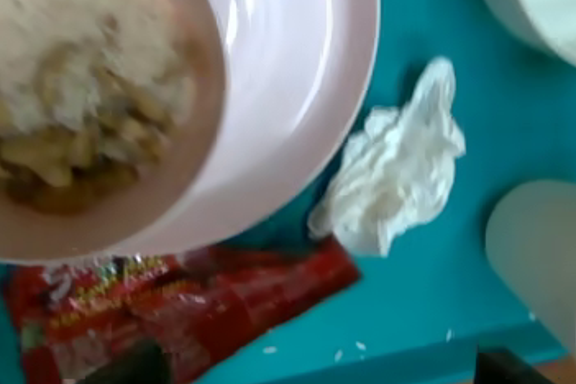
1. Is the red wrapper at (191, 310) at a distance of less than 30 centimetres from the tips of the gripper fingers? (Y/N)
Y
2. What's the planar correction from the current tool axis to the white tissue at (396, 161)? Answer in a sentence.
It's 3.2 centimetres right and 2.4 centimetres down.
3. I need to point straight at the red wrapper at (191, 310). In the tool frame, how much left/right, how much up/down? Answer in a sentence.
Move 5.4 centimetres left and 7.4 centimetres down.
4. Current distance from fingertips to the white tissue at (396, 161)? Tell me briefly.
Approximately 14.7 centimetres.
